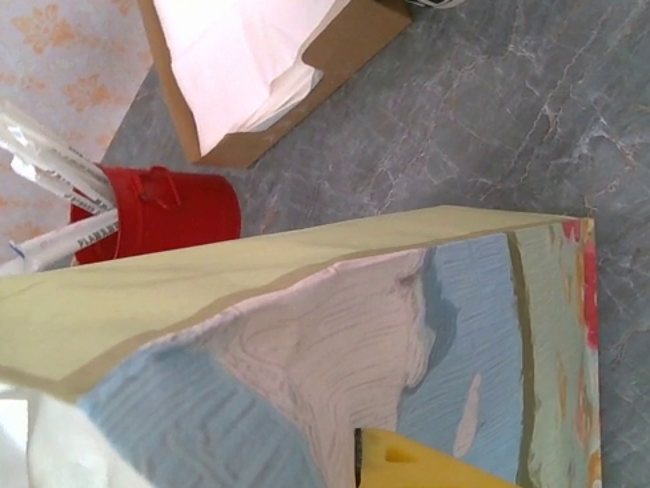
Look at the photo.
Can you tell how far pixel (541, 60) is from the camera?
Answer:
293 mm.
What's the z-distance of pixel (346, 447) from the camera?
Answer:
79 mm.
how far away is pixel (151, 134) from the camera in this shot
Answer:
596 mm.
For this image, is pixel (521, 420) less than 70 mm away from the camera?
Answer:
No.
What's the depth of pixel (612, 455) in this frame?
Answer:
273 mm.
